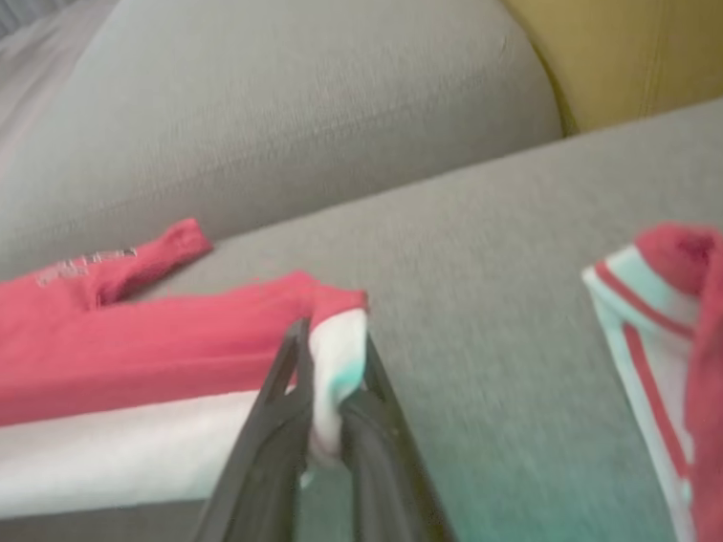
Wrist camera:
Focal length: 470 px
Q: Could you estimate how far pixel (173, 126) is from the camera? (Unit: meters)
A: About 0.407 meters.
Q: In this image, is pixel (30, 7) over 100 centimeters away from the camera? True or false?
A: True.
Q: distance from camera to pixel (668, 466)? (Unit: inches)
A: Pixel (668, 466) sits about 4.5 inches away.
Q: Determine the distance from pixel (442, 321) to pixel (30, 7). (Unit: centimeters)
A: Best guess: 405.3 centimeters.
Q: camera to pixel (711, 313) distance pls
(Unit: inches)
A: 3.9 inches.
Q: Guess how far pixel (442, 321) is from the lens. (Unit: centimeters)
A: Depth: 16.7 centimeters.
